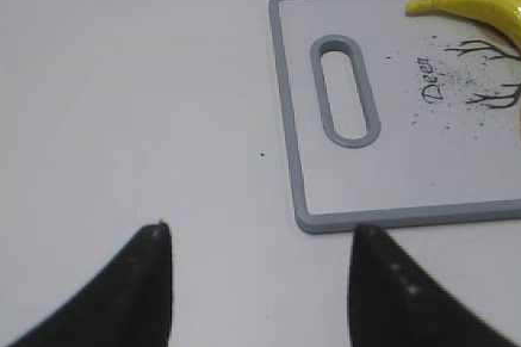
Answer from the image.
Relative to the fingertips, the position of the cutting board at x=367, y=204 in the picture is higher.
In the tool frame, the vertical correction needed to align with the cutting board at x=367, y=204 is 11.4 cm down.
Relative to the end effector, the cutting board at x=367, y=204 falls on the right.
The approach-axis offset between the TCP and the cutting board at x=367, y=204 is 23.2 cm.
